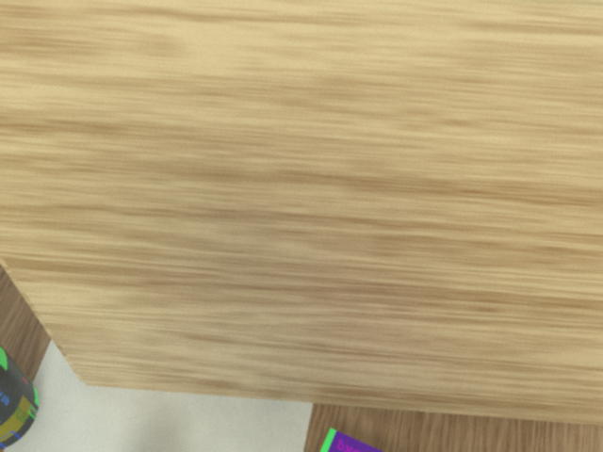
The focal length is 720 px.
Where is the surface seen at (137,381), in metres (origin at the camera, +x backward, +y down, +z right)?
(-0.660, 0.143, -0.151)

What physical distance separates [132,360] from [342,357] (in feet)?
0.60

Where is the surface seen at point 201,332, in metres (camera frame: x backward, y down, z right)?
(-0.556, 0.082, -0.077)

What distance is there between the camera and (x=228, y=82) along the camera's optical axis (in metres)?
0.32

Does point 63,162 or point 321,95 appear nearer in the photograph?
point 321,95

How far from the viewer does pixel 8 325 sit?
2.335ft

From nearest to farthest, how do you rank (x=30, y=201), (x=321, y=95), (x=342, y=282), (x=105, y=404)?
(x=321, y=95) < (x=30, y=201) < (x=342, y=282) < (x=105, y=404)

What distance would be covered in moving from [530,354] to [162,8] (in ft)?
1.28

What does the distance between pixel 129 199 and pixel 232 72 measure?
12.4 cm

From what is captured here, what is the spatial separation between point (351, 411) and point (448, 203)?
1.117ft

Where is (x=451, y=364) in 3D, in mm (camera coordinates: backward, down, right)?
(-572, 110, 119)

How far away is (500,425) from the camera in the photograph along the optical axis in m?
0.67

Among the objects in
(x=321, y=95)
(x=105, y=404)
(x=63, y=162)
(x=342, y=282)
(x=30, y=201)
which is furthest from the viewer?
(x=105, y=404)

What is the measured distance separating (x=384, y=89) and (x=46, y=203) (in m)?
0.21

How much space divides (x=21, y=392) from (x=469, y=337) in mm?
379

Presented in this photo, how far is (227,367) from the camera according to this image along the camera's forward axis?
0.61 m

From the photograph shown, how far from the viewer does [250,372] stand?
619mm

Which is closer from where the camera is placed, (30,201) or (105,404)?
(30,201)

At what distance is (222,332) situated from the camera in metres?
0.55

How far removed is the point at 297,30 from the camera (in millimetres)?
292

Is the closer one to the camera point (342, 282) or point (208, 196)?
point (208, 196)

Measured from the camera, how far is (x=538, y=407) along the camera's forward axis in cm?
63.9

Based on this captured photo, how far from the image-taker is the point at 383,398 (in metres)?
0.65
